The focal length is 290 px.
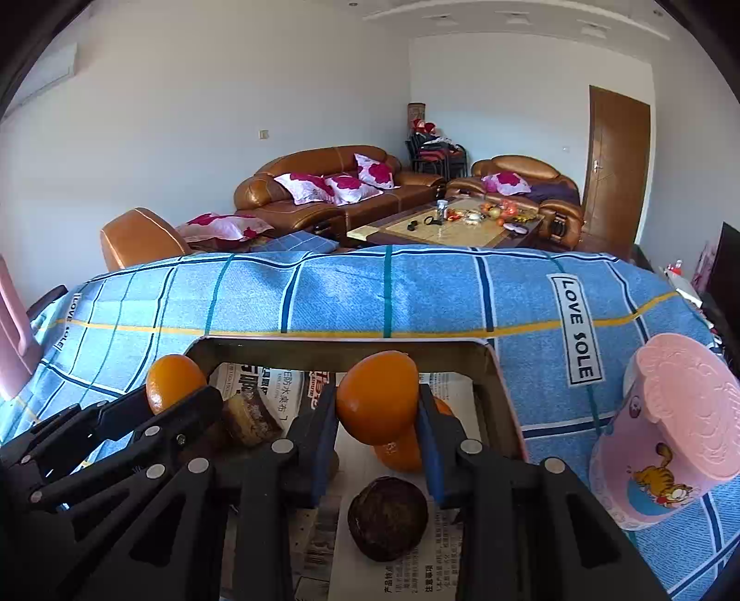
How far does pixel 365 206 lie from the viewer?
213.2cm

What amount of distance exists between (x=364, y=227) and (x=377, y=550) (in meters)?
1.515

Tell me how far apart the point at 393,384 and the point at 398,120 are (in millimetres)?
4271

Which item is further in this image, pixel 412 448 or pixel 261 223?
pixel 261 223

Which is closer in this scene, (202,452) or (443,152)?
(202,452)

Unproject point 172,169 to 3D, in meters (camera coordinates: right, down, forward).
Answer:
(-1.553, -1.149, 1.565)

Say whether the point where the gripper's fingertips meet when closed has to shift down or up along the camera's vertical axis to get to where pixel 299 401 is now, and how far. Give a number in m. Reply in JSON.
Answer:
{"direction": "down", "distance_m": 0.020}

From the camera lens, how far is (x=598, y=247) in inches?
100.02

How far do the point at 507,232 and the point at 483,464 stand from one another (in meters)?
1.587

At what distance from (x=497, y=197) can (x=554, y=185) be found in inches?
30.59

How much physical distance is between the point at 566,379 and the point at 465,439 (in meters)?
0.142

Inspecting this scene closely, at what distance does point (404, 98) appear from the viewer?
3201mm

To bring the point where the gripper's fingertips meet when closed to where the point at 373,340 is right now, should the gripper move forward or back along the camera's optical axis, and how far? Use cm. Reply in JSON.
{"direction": "forward", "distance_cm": 4.2}

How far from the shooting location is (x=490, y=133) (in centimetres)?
299.7

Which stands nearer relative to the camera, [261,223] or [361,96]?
[261,223]

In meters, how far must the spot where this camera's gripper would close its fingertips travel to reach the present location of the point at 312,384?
0.075

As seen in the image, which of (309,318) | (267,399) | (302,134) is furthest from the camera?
(302,134)

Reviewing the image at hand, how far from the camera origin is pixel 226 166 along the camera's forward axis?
6.373 feet

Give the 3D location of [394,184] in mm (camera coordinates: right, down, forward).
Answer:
(231, -1426, 2797)

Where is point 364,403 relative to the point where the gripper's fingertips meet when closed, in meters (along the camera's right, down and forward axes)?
(-0.004, -0.005, -0.027)

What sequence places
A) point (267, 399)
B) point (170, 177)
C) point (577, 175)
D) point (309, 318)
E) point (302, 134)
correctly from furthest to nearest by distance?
point (577, 175) > point (302, 134) > point (170, 177) > point (309, 318) > point (267, 399)

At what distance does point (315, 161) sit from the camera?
235.5 centimetres

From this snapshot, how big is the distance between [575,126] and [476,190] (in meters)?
1.826

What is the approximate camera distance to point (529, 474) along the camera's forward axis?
0.067m

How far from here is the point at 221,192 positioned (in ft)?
6.569

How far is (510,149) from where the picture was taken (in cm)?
295.6

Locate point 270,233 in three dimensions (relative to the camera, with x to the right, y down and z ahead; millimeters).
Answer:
(-613, -505, 1568)
